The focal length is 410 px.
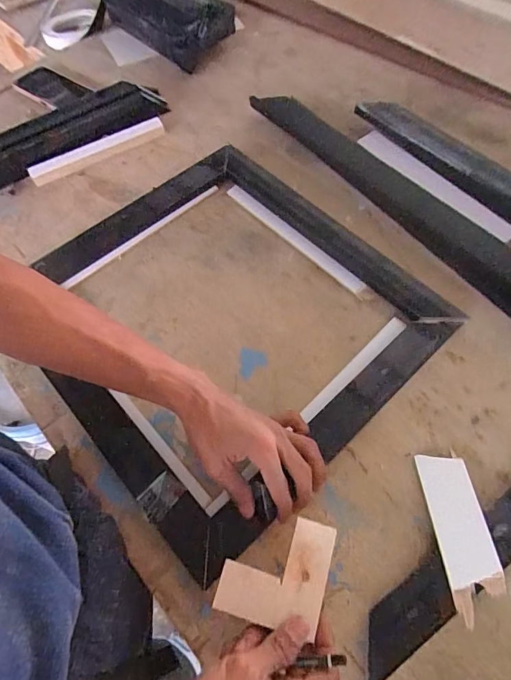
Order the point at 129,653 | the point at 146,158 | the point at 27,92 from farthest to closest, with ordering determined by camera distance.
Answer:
the point at 27,92
the point at 146,158
the point at 129,653

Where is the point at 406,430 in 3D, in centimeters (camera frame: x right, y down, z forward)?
(17.4, 10.4, 46.9)

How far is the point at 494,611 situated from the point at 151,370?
1.318 feet

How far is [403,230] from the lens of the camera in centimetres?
57.1

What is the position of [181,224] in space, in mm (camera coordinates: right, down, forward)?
(-111, -172, 607)

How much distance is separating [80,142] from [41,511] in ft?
1.880

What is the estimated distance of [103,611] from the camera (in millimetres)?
353

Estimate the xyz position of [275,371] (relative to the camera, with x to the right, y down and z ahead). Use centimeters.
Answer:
(2.5, 4.0, 50.9)

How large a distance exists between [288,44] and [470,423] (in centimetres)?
74.0

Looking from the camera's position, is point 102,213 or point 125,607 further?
point 102,213

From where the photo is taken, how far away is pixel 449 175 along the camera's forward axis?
0.553m

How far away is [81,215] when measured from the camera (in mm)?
605

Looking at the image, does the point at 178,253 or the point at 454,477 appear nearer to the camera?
the point at 454,477

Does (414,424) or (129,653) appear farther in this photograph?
(414,424)

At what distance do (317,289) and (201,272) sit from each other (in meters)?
0.164

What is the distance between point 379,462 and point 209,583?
0.216 meters

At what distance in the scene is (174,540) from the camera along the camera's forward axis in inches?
16.27

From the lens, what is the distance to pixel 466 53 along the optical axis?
651 mm

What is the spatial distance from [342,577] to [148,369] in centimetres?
28.1

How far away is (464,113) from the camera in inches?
25.33

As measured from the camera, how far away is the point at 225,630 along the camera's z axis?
1.270ft

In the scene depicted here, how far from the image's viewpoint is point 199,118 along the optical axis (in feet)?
2.351

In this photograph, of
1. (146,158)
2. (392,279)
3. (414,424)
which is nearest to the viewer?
(414,424)
